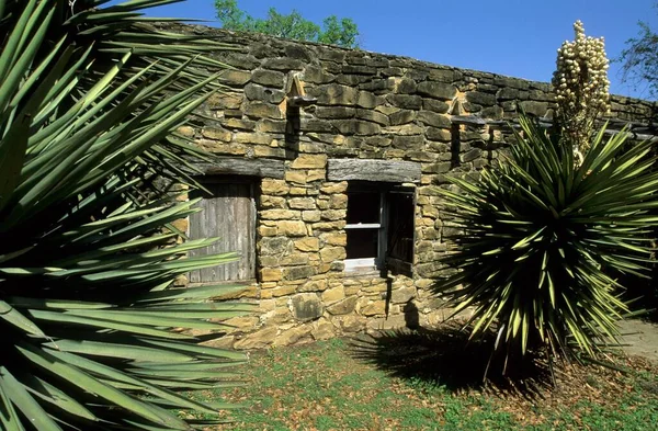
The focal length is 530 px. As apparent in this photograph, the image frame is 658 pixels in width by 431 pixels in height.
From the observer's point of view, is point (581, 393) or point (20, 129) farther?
point (581, 393)

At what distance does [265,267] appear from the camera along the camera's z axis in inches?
242

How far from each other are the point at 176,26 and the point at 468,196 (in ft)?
11.3

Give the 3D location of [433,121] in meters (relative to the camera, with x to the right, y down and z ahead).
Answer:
(1.45, -1.30, 7.29)

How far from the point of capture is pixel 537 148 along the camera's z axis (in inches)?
185

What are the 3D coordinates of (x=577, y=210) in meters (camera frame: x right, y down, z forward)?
(2.11, -0.05, 4.50)

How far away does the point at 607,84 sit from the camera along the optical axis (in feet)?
15.2

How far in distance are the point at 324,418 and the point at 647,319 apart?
6.33 metres

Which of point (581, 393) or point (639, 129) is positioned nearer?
point (581, 393)

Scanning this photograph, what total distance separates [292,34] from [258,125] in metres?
26.2

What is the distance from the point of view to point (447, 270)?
7562 mm

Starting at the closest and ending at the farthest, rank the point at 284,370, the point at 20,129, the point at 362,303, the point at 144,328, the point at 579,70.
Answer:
1. the point at 20,129
2. the point at 144,328
3. the point at 579,70
4. the point at 284,370
5. the point at 362,303

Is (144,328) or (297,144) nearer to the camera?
(144,328)

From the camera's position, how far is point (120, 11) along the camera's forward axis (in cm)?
240

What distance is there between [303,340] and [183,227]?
2.06 meters

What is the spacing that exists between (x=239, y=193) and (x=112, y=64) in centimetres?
370

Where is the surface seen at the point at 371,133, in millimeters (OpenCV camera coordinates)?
(540, -1052, 6762)

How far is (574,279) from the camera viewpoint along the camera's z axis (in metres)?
4.55

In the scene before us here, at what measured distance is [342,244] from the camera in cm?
671

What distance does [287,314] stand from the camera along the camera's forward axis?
20.7 ft

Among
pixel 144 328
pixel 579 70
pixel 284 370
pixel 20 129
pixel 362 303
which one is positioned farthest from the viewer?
pixel 362 303

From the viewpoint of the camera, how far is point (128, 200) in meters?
2.65

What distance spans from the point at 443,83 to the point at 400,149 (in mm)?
1174
